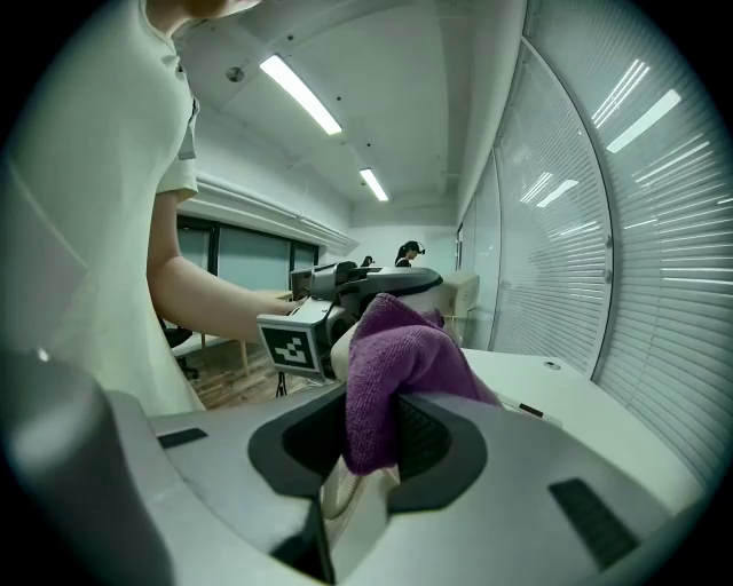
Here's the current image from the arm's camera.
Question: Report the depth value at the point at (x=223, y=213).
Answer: 190.0 cm

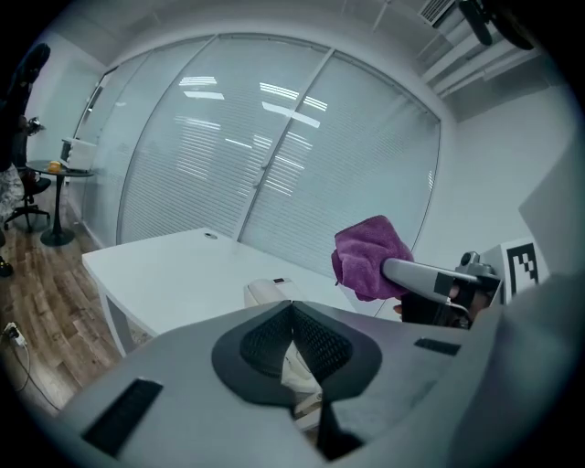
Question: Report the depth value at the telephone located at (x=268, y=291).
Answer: 25.2 cm

